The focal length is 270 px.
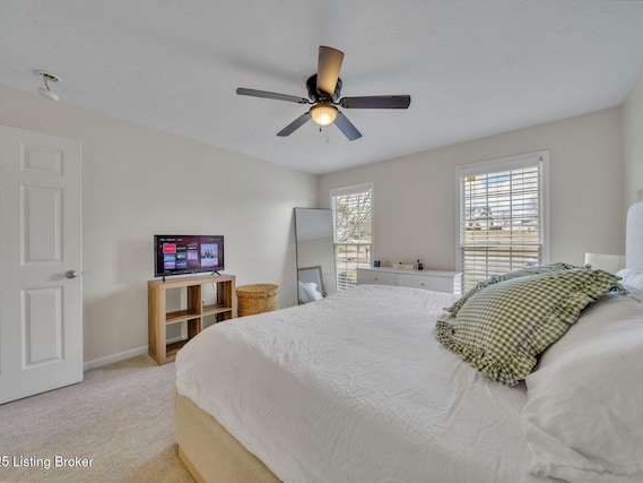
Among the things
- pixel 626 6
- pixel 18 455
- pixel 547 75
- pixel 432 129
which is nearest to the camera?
pixel 626 6

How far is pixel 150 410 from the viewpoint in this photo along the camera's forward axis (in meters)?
2.06

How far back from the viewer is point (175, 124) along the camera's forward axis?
9.69 feet

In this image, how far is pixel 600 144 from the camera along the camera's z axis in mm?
2490

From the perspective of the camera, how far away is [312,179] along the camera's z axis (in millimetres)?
4972

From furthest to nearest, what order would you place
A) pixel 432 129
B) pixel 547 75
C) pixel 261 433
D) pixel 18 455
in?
pixel 432 129 → pixel 547 75 → pixel 18 455 → pixel 261 433

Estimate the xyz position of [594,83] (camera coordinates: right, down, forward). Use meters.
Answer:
(2.16, -1.25, 2.03)

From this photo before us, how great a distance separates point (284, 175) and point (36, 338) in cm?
340

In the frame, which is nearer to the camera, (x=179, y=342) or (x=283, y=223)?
(x=179, y=342)

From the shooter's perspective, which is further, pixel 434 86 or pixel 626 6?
pixel 434 86

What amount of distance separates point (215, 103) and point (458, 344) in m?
2.67

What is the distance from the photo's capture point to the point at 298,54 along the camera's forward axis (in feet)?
5.89

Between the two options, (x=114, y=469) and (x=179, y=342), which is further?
(x=179, y=342)

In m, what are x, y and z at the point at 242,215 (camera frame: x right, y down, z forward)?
(-1.16, -0.38, 3.96)

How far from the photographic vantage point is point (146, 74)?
2059 mm

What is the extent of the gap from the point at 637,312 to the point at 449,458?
2.62ft

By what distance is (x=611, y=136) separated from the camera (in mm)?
2432

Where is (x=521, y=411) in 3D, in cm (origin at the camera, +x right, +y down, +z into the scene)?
(59, 49, 76)

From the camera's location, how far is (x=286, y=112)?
259 cm

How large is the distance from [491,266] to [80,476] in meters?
3.90

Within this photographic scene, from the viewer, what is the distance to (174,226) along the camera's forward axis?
10.7 feet

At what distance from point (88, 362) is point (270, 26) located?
3340 mm

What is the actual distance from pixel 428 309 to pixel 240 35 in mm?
2179
